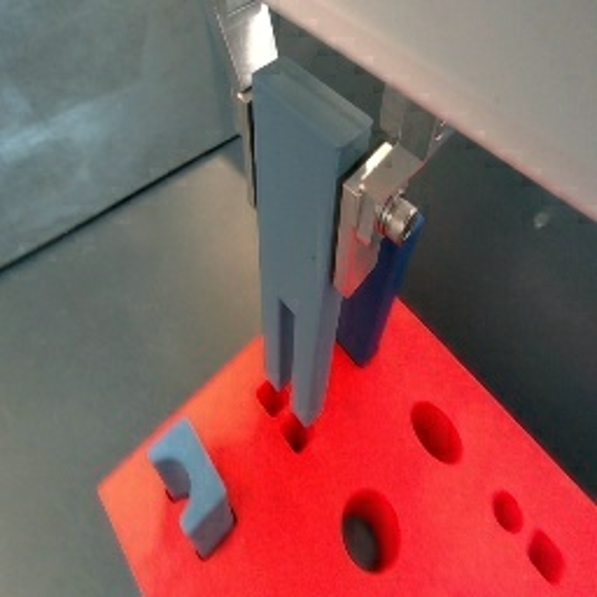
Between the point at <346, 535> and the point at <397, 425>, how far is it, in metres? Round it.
0.07 m.
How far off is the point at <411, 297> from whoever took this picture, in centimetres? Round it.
35 cm.
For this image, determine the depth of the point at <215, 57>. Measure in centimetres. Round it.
44 cm.
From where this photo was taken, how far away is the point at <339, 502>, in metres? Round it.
0.22 m.
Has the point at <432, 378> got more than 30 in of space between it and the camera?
No.
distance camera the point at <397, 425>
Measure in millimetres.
247 mm.
